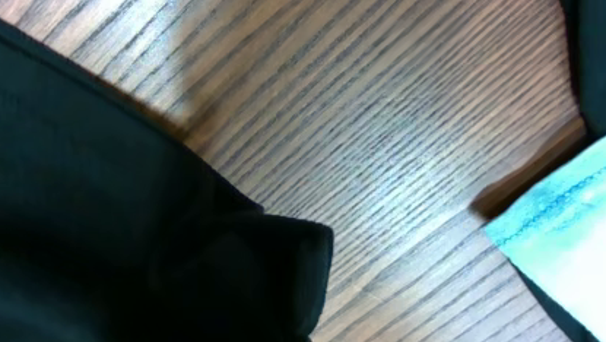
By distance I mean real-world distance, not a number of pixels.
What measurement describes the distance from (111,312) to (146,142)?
7.3 cm

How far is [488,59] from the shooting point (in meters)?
0.159

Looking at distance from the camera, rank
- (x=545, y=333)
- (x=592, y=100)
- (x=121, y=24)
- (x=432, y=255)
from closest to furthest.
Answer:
1. (x=121, y=24)
2. (x=592, y=100)
3. (x=432, y=255)
4. (x=545, y=333)

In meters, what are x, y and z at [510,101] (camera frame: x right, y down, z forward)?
(0.070, -0.024, 0.167)

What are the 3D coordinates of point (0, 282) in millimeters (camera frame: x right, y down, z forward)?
(-111, 41, 164)

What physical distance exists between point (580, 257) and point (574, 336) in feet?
0.198

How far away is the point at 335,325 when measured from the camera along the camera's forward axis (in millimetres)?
205

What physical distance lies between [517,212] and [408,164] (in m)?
0.043

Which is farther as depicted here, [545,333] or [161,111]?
[545,333]

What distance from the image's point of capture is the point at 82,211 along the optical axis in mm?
163

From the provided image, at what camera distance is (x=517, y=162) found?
17.8 centimetres

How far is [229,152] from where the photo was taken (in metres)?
0.163

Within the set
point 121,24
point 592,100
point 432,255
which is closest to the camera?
point 121,24

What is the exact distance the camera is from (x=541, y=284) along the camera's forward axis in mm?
185

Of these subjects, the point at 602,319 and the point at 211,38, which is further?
the point at 602,319

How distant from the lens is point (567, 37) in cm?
15.8

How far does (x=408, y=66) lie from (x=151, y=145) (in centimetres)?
8.8

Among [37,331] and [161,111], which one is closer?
[161,111]

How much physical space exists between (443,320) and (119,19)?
0.577ft

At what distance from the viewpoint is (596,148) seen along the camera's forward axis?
0.544 ft

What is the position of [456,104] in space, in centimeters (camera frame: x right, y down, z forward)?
(5.2, -2.2, 16.5)

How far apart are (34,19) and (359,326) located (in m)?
0.169

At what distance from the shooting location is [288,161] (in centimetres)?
16.7
